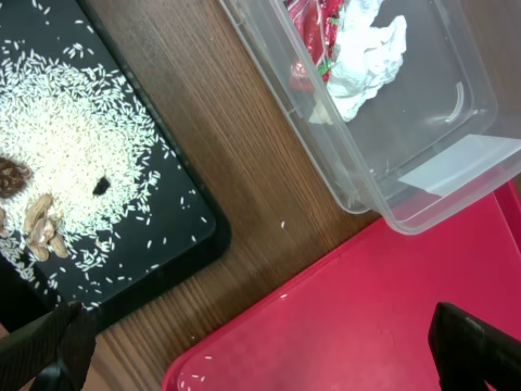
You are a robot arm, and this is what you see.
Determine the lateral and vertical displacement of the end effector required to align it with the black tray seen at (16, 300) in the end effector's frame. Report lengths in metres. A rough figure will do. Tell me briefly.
The gripper should go 0.21 m left and 0.14 m down.

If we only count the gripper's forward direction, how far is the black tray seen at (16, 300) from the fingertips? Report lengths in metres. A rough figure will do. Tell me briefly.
Close to 0.15 m.

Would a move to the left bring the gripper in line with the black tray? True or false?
True.

